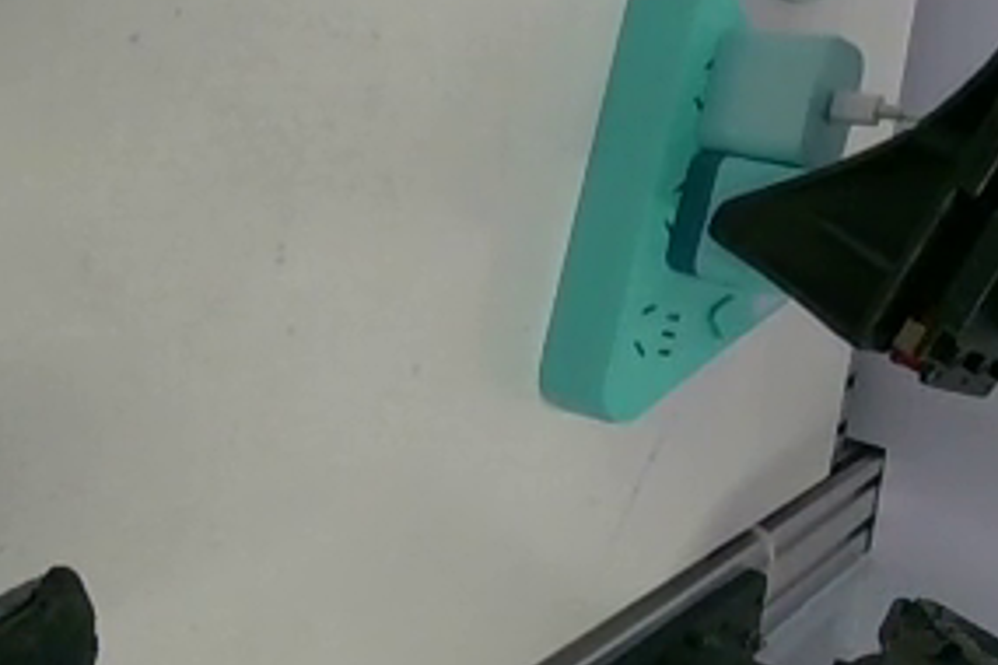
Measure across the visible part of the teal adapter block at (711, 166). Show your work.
Physical size ~ 12.9 cm
Edge pixels: (653, 403), (745, 33)
Size in pixels = sqrt((745 - 653)**2 + (403 - 33)**2) = 381 px
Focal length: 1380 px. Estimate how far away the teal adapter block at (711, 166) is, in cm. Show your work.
Distance = focal length * physical size / size in pixels = 1380 * 12.9 / 381 = 46.7 cm
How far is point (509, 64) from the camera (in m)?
0.416
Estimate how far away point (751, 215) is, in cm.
42.9
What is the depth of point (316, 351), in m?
0.375
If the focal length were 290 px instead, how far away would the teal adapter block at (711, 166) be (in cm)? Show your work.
Distance = focal length * physical size / size in pixels = 290 * 12.9 / 381 = 9.8 cm
